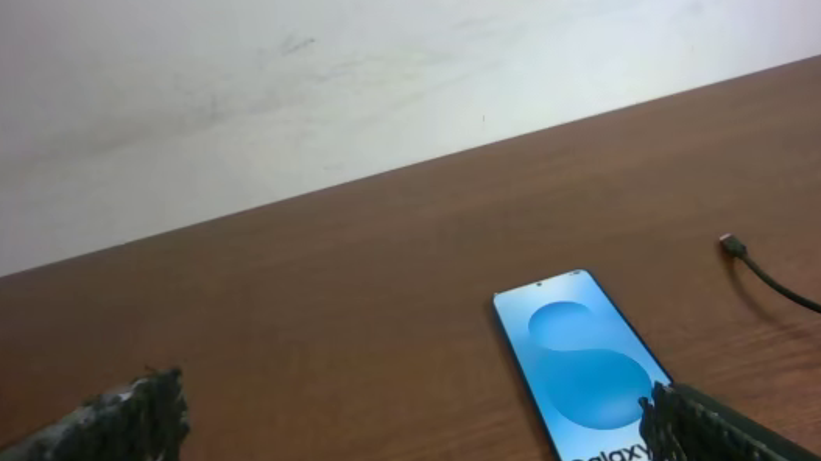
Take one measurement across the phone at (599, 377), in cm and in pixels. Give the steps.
Physical size ≈ 7.4 cm
Endpoints: (537, 403), (652, 356)
Size in the image = √((652 - 537)² + (403 - 356)²) = 124 px
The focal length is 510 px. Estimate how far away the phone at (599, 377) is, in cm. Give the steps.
Distance from the camera = focal length · physical size / size in the image = 510 · 7.4 / 124 = 30.4 cm
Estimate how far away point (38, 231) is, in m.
0.635
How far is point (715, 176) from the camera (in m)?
0.448
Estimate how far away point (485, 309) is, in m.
0.374
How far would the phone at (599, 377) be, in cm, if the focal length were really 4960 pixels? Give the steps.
Distance from the camera = focal length · physical size / size in the image = 4960 · 7.4 / 124 = 296.0 cm
